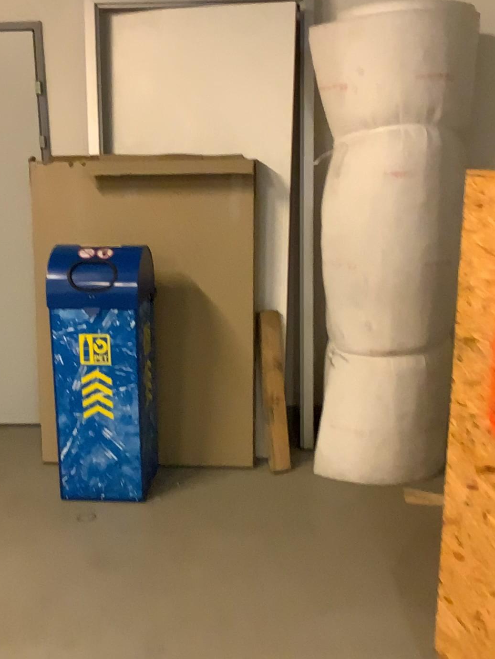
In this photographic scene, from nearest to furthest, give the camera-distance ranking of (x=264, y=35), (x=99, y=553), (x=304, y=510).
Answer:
1. (x=99, y=553)
2. (x=304, y=510)
3. (x=264, y=35)

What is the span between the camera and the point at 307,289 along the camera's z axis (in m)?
3.53

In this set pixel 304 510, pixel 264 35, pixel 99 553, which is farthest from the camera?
pixel 264 35

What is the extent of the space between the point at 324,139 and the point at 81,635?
2213mm

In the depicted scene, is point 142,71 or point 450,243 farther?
point 142,71

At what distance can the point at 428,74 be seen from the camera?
3004 mm

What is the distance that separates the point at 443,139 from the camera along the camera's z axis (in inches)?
123

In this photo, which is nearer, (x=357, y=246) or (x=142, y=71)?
(x=357, y=246)

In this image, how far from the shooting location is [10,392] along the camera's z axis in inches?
159

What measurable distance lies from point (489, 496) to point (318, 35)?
2.02m

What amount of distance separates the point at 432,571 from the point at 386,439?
2.45 feet

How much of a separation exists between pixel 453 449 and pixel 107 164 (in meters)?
2.10

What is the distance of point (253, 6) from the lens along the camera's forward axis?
3.44 meters

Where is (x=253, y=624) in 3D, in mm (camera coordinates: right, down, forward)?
(19, 937, 2420)

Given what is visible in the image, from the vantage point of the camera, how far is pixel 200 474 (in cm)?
350

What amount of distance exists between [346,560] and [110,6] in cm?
267

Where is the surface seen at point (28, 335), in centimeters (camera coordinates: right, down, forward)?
(-115, 3, 396)

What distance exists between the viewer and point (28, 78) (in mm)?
3644

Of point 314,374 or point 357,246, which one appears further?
point 314,374

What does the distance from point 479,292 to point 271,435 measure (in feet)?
6.08

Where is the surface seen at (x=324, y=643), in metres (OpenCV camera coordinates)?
(0.24, 0.95, 2.33)

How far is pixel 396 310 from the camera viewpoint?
3.22 m

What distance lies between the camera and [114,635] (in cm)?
236
